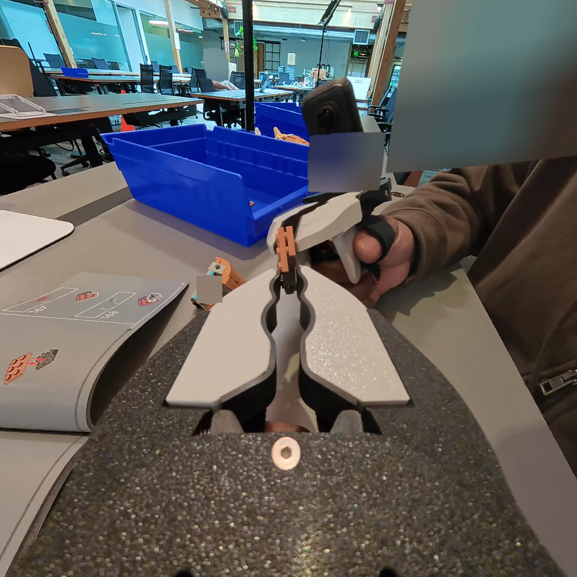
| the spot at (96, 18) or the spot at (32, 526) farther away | the spot at (96, 18) |
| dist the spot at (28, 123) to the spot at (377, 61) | 6.02 metres |
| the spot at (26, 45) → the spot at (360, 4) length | 6.26 metres |
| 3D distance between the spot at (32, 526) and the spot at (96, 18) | 8.09 metres |
